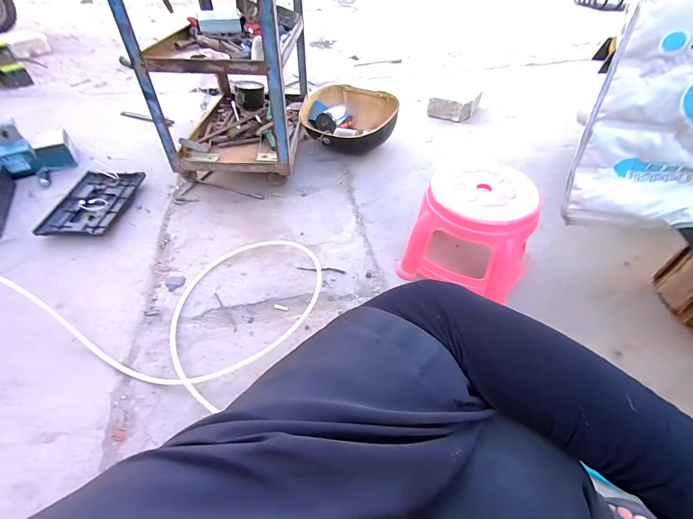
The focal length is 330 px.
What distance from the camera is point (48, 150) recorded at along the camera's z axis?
120.2cm

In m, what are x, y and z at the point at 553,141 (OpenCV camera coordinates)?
(0.797, -0.455, 1.275)

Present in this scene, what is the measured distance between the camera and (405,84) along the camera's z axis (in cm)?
172.3

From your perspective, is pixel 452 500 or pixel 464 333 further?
pixel 464 333

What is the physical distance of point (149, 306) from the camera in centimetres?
85.2

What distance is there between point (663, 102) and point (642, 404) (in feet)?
1.85

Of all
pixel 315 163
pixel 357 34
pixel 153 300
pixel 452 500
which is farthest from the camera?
pixel 357 34

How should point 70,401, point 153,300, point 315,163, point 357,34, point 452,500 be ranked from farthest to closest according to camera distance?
1. point 357,34
2. point 315,163
3. point 153,300
4. point 70,401
5. point 452,500

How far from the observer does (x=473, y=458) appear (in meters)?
0.18

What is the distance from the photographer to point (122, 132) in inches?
54.76

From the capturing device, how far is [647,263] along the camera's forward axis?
901mm

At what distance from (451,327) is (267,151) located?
3.723ft

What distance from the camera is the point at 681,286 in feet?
2.52

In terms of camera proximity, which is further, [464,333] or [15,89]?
[15,89]

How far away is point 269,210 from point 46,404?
0.71m

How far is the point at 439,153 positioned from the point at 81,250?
4.139ft

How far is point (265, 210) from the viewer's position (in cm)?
109.7

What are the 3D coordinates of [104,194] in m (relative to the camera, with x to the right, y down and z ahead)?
(-0.807, -0.218, 1.113)

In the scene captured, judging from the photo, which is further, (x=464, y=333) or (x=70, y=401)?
(x=70, y=401)

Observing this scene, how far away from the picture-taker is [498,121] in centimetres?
143.9

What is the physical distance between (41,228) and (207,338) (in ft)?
2.14

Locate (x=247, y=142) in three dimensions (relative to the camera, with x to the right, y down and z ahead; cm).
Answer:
(-36.1, -43.0, 122.1)

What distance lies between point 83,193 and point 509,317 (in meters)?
1.34
